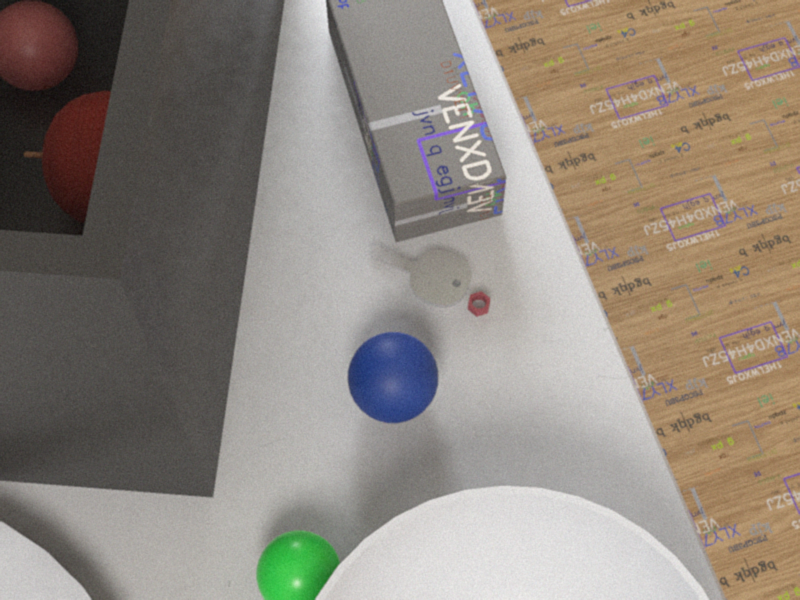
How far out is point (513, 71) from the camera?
1634mm

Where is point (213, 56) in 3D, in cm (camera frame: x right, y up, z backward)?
(-7.2, 9.3, -56.4)

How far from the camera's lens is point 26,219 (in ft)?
2.275

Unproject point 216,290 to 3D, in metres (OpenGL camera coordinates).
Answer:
(-0.076, 0.004, -0.608)

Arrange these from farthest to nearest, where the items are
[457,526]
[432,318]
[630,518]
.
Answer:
1. [432,318]
2. [630,518]
3. [457,526]

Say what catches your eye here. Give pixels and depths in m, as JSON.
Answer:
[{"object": "nut", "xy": [479, 297], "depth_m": 0.674}]

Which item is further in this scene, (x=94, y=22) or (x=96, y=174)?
(x=94, y=22)

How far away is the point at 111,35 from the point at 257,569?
11.48 inches

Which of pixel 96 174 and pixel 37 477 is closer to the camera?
pixel 96 174

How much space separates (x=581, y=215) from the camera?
1.557 metres

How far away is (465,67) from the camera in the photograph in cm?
68.5

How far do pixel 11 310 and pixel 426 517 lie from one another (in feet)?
0.620

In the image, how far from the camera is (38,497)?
2.098 ft

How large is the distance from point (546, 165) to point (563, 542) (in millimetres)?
1025

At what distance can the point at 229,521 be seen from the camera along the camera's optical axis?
634mm

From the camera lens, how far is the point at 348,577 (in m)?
0.565

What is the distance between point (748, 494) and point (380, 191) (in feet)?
2.771

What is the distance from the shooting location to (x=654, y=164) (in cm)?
158.2
